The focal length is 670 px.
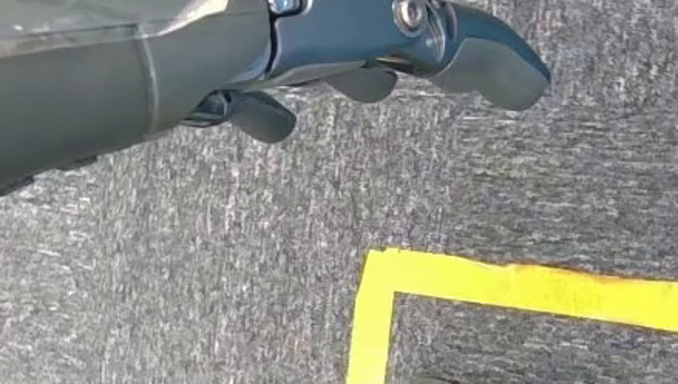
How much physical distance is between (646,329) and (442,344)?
162 mm

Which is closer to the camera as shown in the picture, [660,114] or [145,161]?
[660,114]

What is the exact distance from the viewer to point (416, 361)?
1.854ft

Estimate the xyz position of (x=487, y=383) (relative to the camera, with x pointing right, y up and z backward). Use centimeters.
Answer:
(12.3, -15.9, -53.8)

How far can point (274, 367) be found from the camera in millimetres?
622

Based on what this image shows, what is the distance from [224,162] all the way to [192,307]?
147 millimetres

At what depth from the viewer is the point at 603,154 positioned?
516 millimetres

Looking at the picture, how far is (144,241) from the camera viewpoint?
69.4cm

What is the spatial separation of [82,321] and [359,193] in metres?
0.348

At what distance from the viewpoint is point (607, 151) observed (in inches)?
20.26

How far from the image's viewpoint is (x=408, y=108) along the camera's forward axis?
585 mm

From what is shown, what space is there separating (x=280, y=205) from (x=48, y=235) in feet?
0.958

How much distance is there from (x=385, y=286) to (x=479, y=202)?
0.359ft

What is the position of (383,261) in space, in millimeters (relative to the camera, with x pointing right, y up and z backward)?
(40, -62, -584)

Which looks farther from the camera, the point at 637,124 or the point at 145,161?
the point at 145,161

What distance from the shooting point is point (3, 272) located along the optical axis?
2.543 feet

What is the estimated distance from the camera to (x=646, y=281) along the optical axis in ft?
1.620

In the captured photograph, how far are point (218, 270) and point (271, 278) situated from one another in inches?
2.34

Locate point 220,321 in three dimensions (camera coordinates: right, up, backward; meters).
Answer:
(-0.115, -0.127, -0.650)

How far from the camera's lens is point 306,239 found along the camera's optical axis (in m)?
0.617
